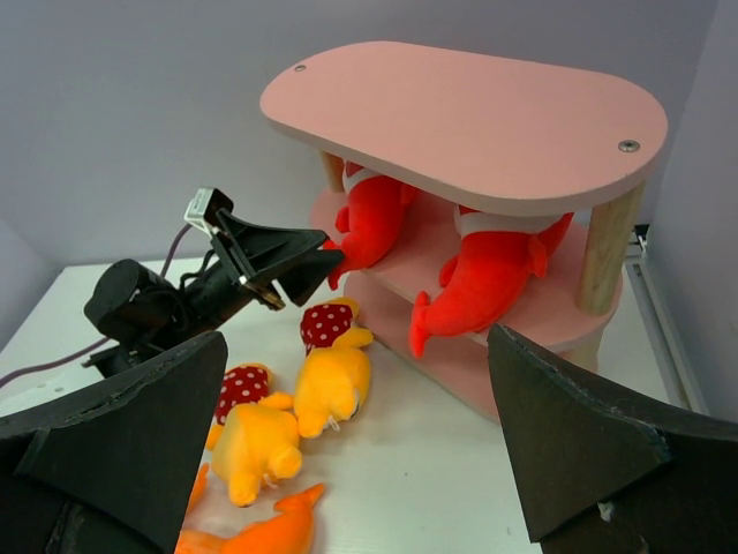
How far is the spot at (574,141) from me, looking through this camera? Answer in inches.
About 12.3 in from the camera.

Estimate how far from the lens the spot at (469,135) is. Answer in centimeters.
It's about 34.5 cm away.

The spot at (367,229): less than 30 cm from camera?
Nope.

